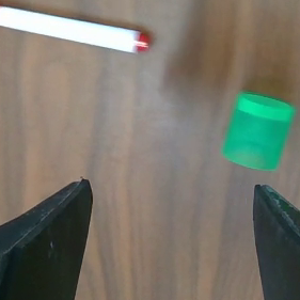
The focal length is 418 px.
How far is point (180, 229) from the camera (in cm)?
23.1
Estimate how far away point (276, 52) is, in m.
0.183
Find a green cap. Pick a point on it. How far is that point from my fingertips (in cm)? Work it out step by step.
Where the fingertips would meet: at (170, 191), depth ≈ 14.8 cm
Green cap: at (257, 130), depth ≈ 18.2 cm
Forward = object depth - fingertip depth = 18.2 - 14.8 = 3.4 cm
Right of the fingertips ≈ 3.6 cm
Down from the fingertips ≈ -2.1 cm
Total distance = √(forward² + right² + down²) = √(3.4² + 3.6² + (-2.1)²) = 5.4 cm
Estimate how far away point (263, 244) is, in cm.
12.8
